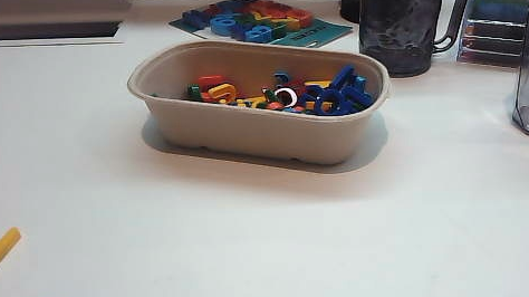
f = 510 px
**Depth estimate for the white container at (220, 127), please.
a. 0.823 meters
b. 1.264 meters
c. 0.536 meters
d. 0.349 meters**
d. 0.349 meters

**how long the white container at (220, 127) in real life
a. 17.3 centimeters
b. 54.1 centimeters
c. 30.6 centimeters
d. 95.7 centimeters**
a. 17.3 centimeters

